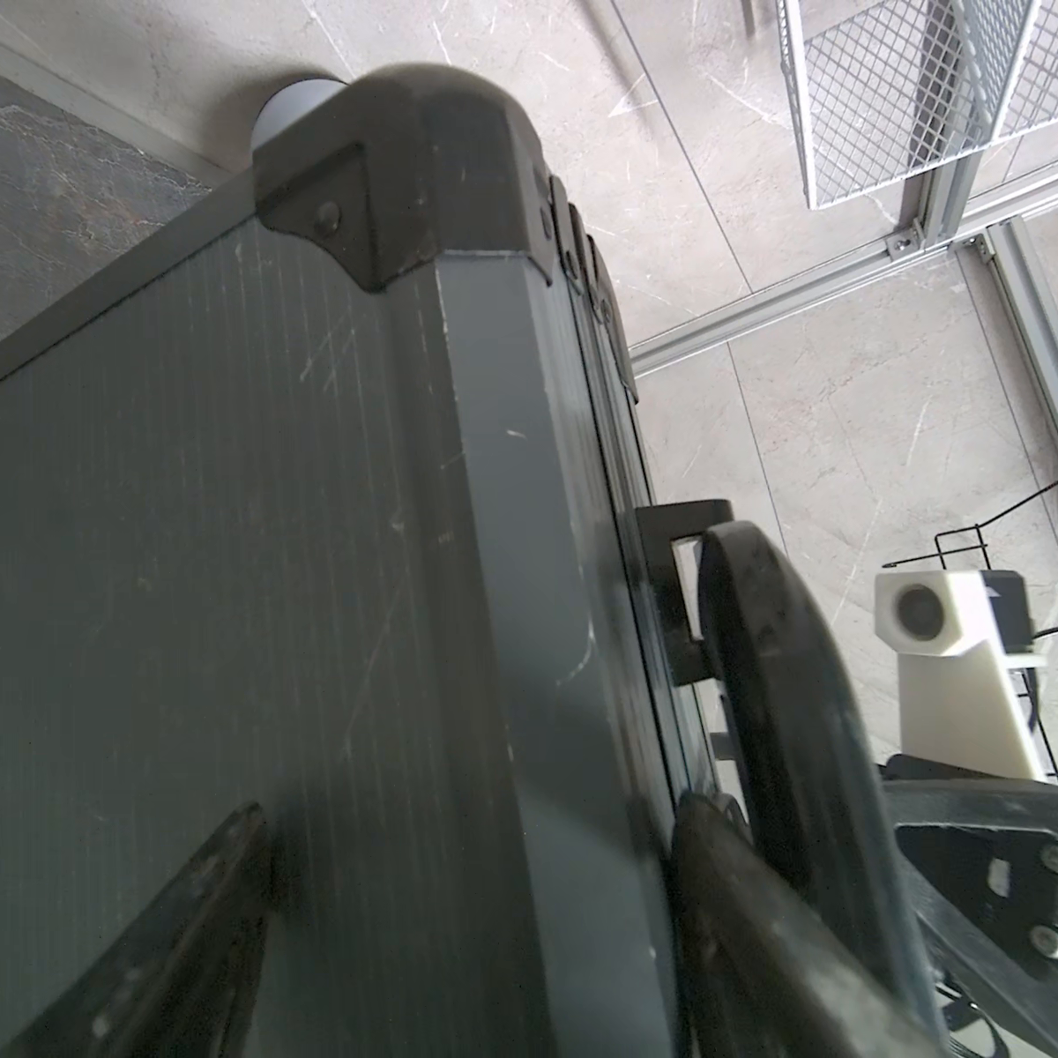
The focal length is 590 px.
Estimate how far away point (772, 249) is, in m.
0.64
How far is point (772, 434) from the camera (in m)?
0.75
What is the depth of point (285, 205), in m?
0.11
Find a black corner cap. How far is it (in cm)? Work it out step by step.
Position in the image: (408, 174)
Opposite edges: (397, 66), (407, 271)
Apparent size = √((407 - 397)² + (271 - 66)²) = 205 px
Physical size ≈ 3.4 cm
Distance from the camera = focal length · physical size / apparent size = 590 · 3.4 / 205 = 9.8 cm
